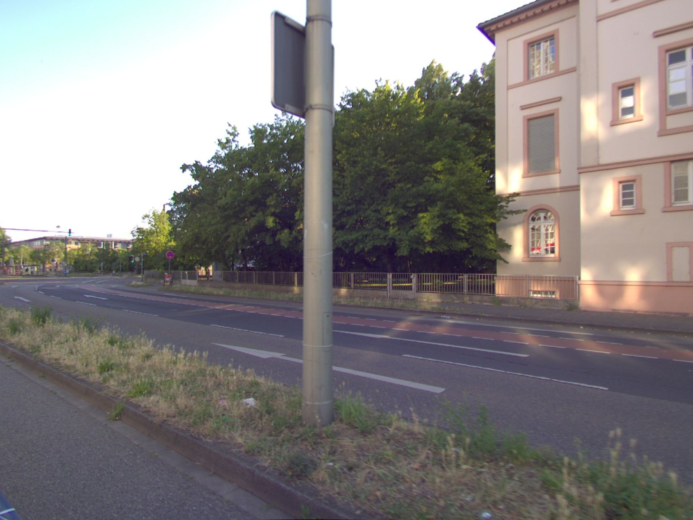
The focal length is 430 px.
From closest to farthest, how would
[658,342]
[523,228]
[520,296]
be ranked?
1. [658,342]
2. [520,296]
3. [523,228]

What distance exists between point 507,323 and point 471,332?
3154 mm

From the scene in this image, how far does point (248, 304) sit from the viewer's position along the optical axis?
19733 millimetres

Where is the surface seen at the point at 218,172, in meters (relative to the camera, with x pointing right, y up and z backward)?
(-8.67, 5.73, -28.45)

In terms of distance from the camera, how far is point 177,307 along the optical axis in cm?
1788

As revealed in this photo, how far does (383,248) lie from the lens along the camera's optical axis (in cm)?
1994

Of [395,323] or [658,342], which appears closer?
[658,342]

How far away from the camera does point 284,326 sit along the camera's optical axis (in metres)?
11.5

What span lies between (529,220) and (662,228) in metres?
6.39

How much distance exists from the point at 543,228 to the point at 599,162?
16.9 feet

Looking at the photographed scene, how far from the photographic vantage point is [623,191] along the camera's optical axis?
584 inches

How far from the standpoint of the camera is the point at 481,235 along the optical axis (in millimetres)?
20615

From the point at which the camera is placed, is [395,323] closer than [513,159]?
Yes

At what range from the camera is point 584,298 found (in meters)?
18.7

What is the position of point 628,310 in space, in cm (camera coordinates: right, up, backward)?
(896, -157, -1456)

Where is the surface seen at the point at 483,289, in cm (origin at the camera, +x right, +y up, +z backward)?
(547, -115, -1787)

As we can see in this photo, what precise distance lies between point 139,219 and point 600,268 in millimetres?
51875

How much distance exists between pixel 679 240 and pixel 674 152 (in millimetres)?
2607

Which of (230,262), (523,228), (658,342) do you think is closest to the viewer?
(658,342)

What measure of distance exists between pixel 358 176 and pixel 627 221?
33.5ft

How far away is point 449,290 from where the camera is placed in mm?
31996

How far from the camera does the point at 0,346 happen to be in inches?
280
